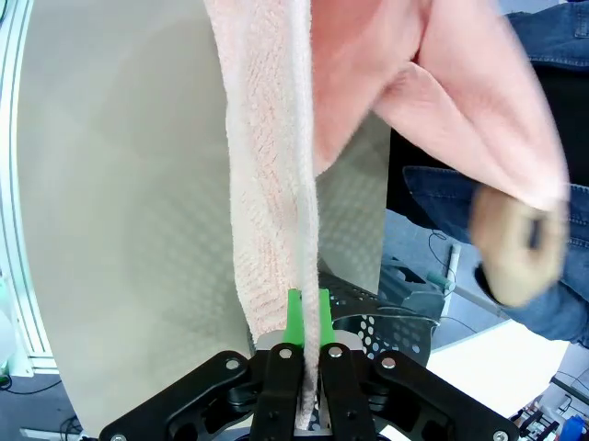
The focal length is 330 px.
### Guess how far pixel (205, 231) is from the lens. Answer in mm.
479 mm

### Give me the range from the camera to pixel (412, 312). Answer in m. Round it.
0.38 m

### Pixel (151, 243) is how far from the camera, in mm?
455 mm

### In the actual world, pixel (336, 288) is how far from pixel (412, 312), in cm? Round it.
11 cm

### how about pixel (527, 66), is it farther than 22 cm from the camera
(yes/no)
Yes

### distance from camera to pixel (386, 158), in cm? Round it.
55 cm

